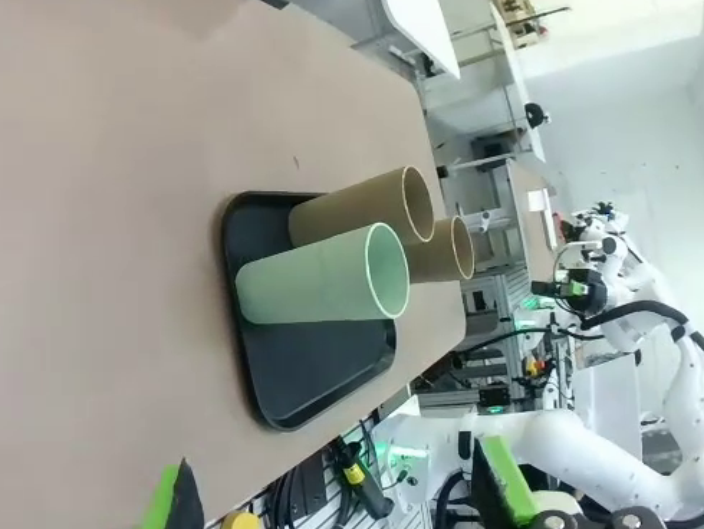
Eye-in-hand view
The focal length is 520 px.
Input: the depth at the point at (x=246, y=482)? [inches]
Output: 19.0
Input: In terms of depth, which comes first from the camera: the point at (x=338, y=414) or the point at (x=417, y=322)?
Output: point at (x=338, y=414)
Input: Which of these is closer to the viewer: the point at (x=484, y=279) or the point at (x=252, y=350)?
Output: point at (x=252, y=350)
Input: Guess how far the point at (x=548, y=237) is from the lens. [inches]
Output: 111.0
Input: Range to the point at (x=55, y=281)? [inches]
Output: 13.6
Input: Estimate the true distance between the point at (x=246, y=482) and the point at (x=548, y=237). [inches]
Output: 104.8
